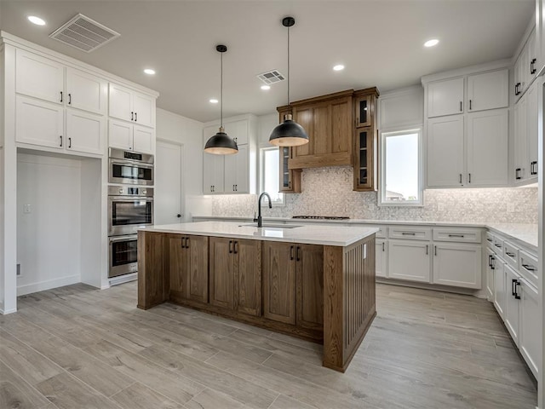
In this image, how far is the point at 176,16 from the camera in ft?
9.11

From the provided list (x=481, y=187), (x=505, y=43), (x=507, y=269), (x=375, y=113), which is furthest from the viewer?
(x=375, y=113)

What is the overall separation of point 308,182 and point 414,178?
179 centimetres

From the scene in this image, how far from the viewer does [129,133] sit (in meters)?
4.34

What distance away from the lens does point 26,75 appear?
323 centimetres

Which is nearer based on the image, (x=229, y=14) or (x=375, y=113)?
(x=229, y=14)

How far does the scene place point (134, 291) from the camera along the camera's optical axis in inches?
153

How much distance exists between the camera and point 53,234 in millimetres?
4035

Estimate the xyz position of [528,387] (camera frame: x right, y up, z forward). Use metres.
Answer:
(1.66, -1.18, 1.83)

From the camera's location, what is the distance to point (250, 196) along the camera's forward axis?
20.2 ft

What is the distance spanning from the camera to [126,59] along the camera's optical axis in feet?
11.8

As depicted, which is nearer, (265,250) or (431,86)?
(265,250)

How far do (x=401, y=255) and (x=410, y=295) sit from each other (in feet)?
1.89

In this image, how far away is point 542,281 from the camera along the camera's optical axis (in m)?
1.55

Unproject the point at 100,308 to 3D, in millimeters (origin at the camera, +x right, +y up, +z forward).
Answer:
(-1967, -1196, 3240)

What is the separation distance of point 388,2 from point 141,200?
409cm

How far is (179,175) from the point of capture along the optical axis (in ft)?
19.5

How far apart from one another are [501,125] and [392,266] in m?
2.30

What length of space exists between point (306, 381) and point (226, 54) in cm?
351

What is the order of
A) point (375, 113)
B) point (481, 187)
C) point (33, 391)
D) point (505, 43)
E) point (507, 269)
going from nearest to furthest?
point (33, 391) < point (507, 269) < point (505, 43) < point (481, 187) < point (375, 113)

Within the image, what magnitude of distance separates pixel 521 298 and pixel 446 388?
91cm

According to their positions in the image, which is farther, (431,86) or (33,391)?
(431,86)

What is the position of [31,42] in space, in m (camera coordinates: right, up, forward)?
(-2.74, 1.85, 3.22)
